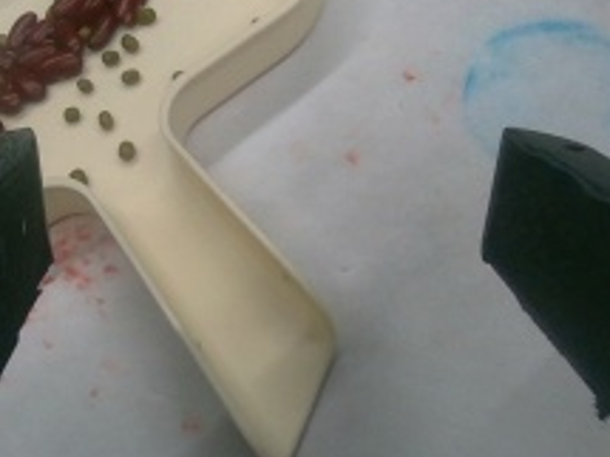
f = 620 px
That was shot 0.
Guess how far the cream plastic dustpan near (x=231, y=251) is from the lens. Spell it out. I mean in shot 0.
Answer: Six inches
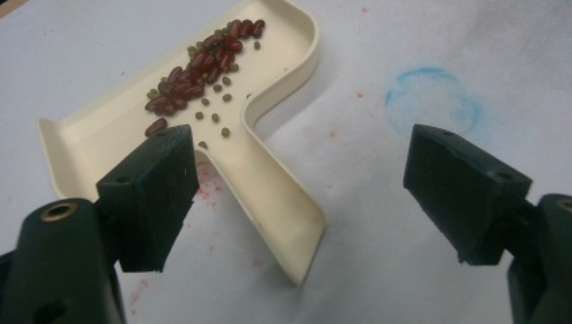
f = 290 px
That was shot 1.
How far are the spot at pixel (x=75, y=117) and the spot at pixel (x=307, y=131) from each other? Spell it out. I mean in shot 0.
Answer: Three inches
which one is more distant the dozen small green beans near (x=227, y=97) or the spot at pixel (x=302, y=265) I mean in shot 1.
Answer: The dozen small green beans near (x=227, y=97)
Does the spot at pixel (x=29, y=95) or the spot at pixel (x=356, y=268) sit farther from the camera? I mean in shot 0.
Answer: The spot at pixel (x=29, y=95)
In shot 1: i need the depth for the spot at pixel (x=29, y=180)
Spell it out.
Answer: Seven inches
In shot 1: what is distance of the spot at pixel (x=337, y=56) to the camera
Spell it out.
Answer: Seven inches
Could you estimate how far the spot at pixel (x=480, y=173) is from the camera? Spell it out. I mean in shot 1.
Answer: Three inches
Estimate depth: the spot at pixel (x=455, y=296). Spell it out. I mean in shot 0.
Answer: Six inches
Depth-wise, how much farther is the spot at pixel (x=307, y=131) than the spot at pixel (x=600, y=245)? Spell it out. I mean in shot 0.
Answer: Three inches
